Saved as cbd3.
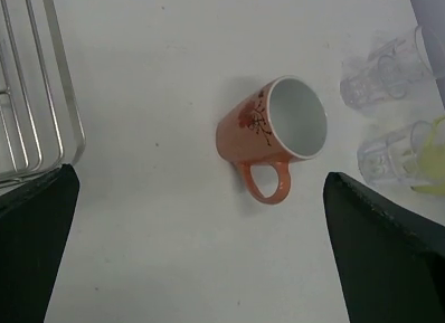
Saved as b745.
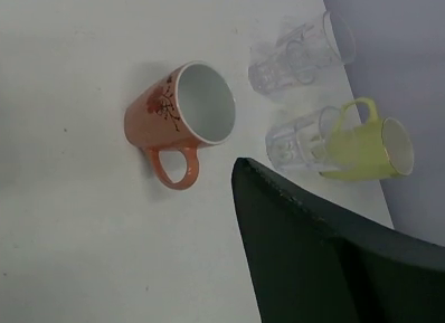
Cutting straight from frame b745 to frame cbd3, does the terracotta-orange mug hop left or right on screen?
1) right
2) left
1
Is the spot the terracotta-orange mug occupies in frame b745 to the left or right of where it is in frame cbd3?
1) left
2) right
1
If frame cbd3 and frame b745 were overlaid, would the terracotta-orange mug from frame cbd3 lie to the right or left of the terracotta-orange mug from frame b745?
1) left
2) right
2
